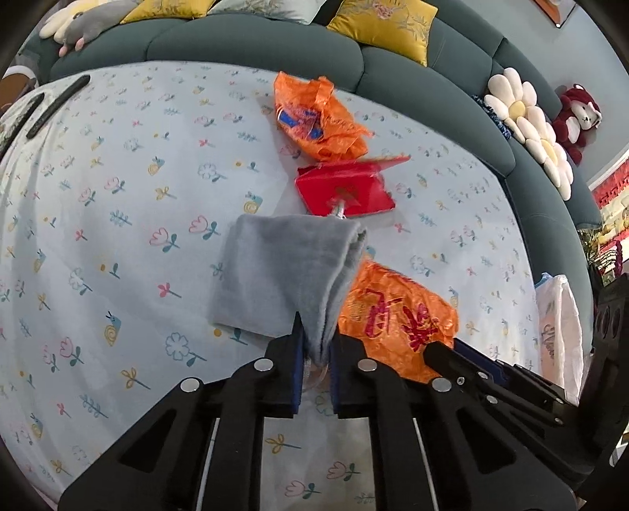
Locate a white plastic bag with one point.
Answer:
[558,326]

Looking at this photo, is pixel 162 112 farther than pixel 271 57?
No

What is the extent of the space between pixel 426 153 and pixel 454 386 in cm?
30.6

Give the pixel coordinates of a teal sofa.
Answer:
[236, 39]

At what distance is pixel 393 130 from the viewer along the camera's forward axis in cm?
28.1

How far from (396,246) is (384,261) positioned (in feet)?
0.070

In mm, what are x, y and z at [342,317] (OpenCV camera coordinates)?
(17, 38, 143)

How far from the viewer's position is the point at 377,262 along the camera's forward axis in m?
0.184

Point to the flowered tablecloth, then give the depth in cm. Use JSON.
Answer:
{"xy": [118, 236], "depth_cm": 13.0}

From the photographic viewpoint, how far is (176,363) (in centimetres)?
11.4

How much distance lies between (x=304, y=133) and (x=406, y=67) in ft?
2.401

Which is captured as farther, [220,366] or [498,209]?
[498,209]

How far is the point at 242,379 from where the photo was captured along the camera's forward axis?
7.0 centimetres

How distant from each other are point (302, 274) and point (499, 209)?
358mm

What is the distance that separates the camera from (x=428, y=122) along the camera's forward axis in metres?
0.602

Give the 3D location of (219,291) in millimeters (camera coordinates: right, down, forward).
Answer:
(-59, 22, 140)

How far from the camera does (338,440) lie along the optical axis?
0.391 ft

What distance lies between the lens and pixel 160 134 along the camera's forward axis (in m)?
0.175

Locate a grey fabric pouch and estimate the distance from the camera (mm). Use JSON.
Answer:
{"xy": [283, 271], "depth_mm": 134}

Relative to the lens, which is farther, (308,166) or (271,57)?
(271,57)

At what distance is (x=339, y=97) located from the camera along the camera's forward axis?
28.1 centimetres
